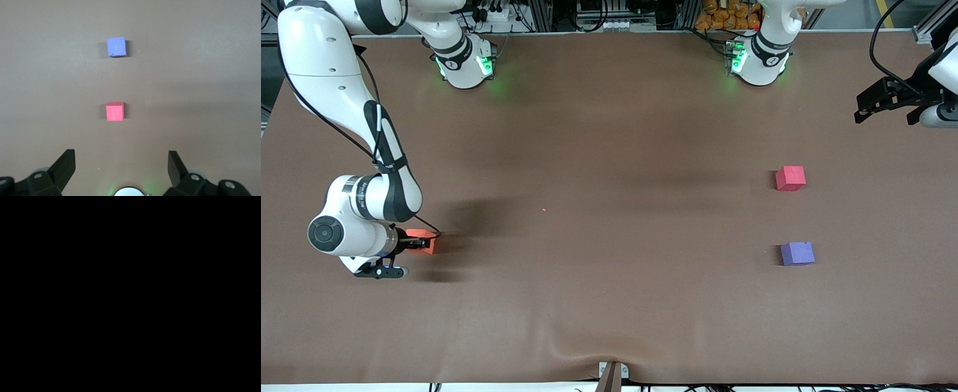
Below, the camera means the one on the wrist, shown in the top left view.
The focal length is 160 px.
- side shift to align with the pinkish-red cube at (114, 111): 2 inches to the left
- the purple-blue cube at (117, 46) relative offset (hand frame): 2 inches to the left; 8 inches up; 15 inches forward
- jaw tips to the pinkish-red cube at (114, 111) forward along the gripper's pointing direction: 17 inches
